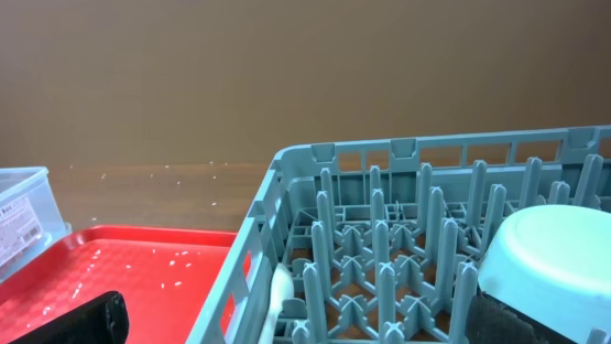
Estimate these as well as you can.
Depth to the white spoon seen at (276, 301), please.
=> 29.5 centimetres.
What's the camera's distance to the spot at (459, 331)?
=> 25.6 centimetres.
Which is nearer to us in this shot, the spot at (440, 45) or the spot at (95, 259)?
=> The spot at (95, 259).
The spot at (407, 147) — depth?
=> 42.2 centimetres.
Looking at this photo, what's the depth of the spot at (236, 195)?
=> 55.9 centimetres.
how far the spot at (407, 147) from the white spoon seen at (276, 301)
=> 23.5 centimetres.
Tell me: the spot at (553, 24) or the spot at (473, 228), which is nearer the camera?
=> The spot at (473, 228).
